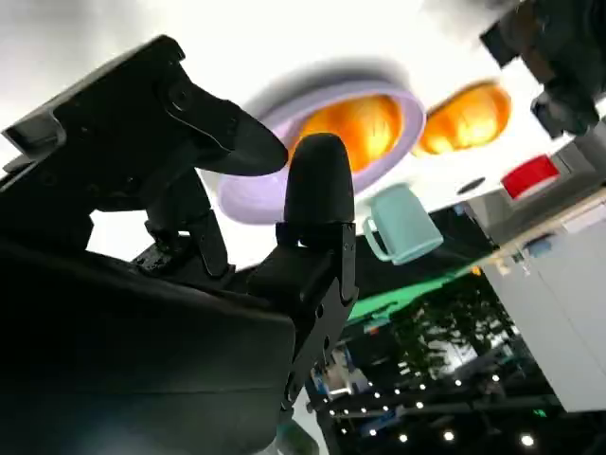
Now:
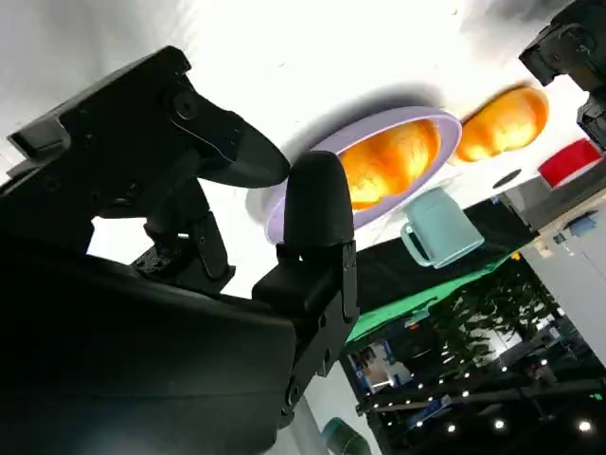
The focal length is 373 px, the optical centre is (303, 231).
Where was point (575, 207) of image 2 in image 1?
[535, 226]
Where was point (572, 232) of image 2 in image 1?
[530, 252]
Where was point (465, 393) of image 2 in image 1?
[419, 404]
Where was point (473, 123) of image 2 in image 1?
[439, 115]
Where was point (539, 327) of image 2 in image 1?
[493, 344]
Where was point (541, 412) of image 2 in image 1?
[488, 426]
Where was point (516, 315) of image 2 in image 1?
[473, 329]
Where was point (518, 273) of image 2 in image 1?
[478, 290]
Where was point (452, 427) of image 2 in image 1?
[404, 437]
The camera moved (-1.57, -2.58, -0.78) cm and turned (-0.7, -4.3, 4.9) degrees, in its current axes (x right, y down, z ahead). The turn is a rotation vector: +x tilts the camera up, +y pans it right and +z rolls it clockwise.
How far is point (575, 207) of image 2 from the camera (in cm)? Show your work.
Same point in image 1: (535, 226)
Lens distortion: small
Without the rotation = (535, 226) rotated by (0.7, 4.3, -4.9) degrees = (574, 199)
Parallax in y = 199 - 207 = -8 px, too small to triangulate
Estimated depth: about 177.0 cm
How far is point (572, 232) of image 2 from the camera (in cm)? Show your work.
Same point in image 1: (530, 252)
Lens distortion: small
Without the rotation = (530, 252) rotated by (0.7, 4.3, -4.9) degrees = (571, 227)
Parallax in y = 227 - 232 = -5 px, too small to triangulate
Estimated depth: about 206.2 cm
